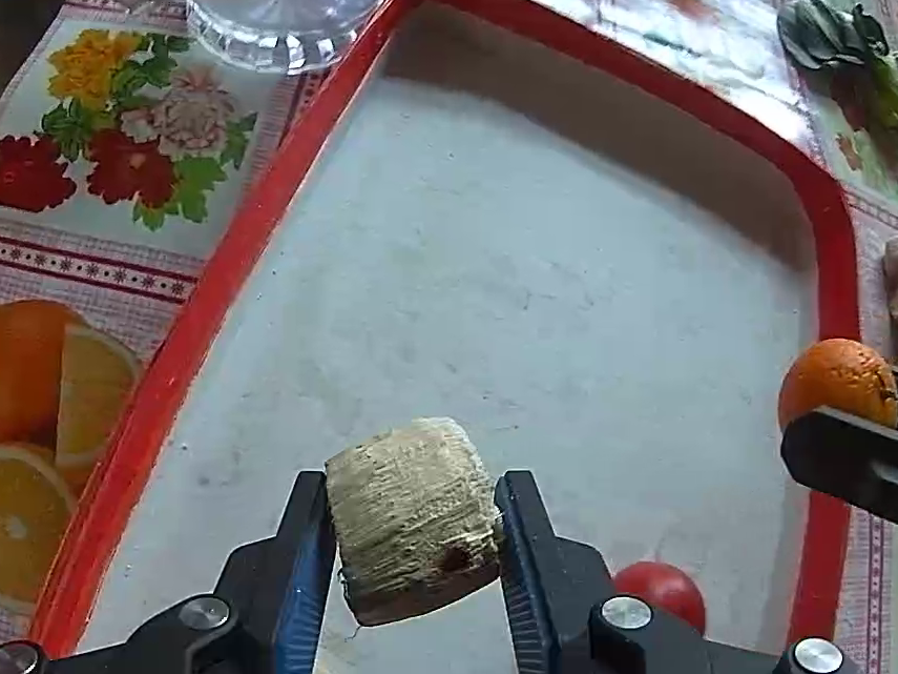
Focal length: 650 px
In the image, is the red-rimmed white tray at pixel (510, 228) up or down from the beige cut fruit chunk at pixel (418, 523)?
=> up
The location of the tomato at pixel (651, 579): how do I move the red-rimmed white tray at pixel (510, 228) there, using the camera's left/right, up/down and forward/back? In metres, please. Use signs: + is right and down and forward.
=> (0.031, 0.101, -0.061)
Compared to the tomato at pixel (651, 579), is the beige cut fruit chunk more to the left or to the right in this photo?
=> left
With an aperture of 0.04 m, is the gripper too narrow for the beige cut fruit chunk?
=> no
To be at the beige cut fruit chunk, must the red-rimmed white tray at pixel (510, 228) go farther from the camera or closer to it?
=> closer
